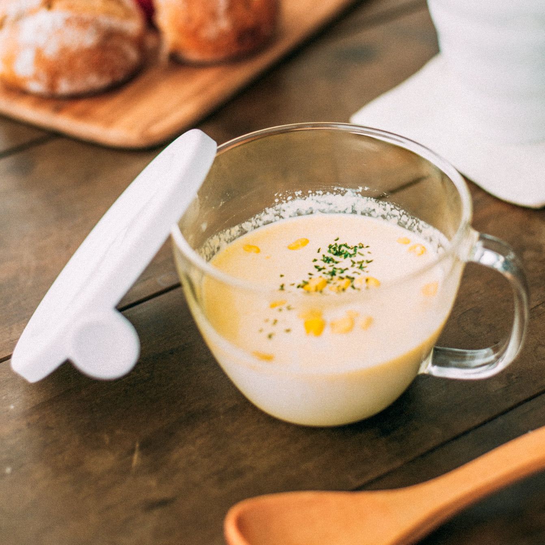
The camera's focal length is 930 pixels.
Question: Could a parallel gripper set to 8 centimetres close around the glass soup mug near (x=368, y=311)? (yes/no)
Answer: No

